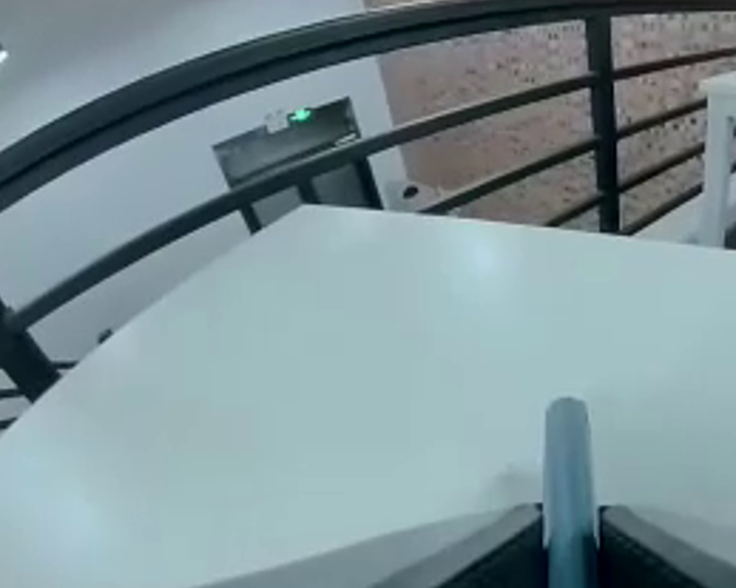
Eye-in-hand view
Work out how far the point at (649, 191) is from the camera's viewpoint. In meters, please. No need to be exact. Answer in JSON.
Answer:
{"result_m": 2.56}
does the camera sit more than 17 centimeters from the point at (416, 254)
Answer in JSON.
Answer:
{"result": true}
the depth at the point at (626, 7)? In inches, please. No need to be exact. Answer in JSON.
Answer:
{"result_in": 34}
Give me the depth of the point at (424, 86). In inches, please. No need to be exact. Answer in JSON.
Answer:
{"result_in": 194}
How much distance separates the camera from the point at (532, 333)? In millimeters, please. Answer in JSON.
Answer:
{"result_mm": 244}
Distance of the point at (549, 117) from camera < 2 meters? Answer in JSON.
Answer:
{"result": false}
